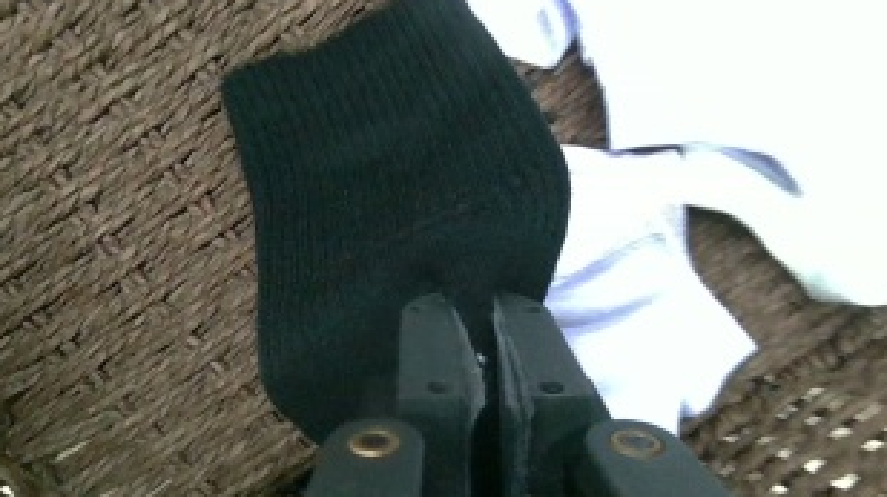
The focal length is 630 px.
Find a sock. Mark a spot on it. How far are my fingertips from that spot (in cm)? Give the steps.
Where the fingertips would meet: pixel (464, 346), depth ~ 11.4 cm
Sock: pixel (403, 165), depth ~ 16.4 cm
Ahead = object depth - fingertip depth = 16.4 - 11.4 = 5.0 cm
Right of the fingertips ~ -1.2 cm
Down from the fingertips ~ -4.4 cm
Total distance = sqrt(ahead**2 + right**2 + down**2) = sqrt(5.0**2 + (-1.2)**2 + (-4.4)**2) = 6.8 cm
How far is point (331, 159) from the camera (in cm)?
17.0
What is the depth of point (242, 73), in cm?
17.4
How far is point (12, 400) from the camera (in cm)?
18.5
